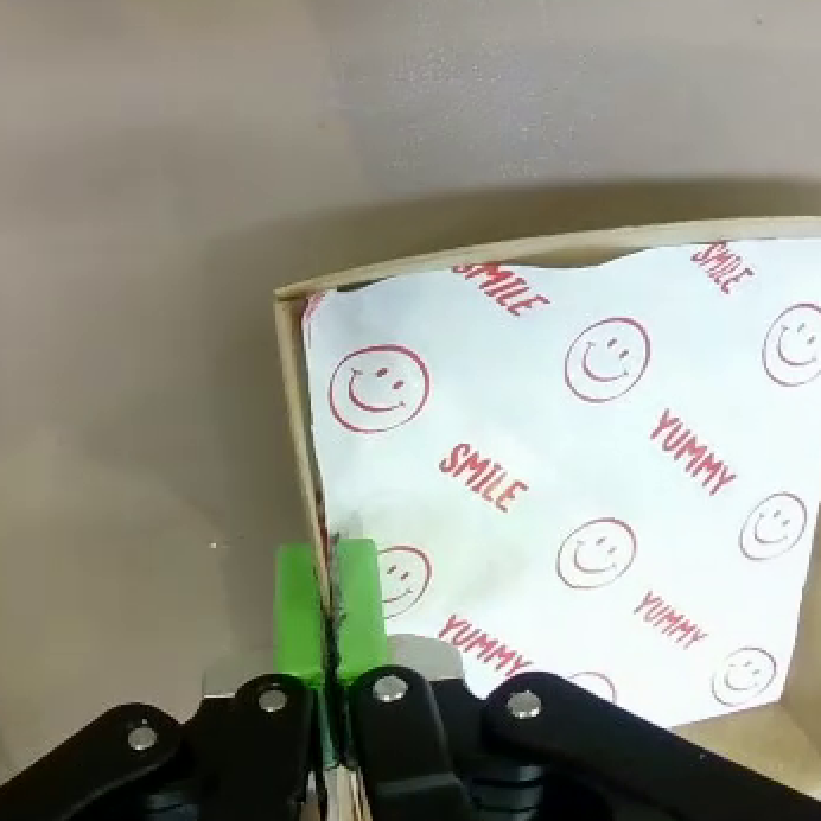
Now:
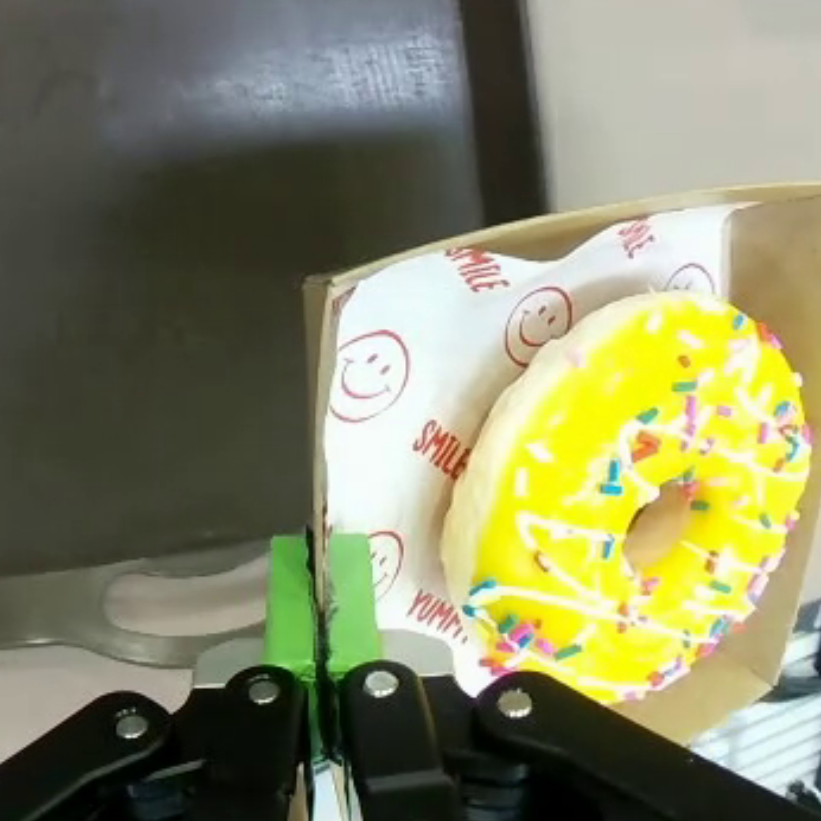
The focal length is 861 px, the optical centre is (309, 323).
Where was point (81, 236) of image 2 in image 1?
out of view
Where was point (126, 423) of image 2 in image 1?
out of view
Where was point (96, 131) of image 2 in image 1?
out of view
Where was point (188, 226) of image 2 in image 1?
out of view
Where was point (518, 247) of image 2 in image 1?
moved
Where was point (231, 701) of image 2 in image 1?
on the gripper
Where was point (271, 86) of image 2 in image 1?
out of view
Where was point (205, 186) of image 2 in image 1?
out of view
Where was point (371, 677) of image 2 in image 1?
on the gripper
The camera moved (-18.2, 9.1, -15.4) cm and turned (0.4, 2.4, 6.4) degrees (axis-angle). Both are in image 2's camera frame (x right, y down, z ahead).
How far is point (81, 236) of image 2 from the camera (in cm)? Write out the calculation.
In image 1: out of view, so can't triangulate
Depth ≈ 29.2 cm
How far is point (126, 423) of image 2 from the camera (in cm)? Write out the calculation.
In image 1: out of view, so can't triangulate
Depth ≈ 31.4 cm
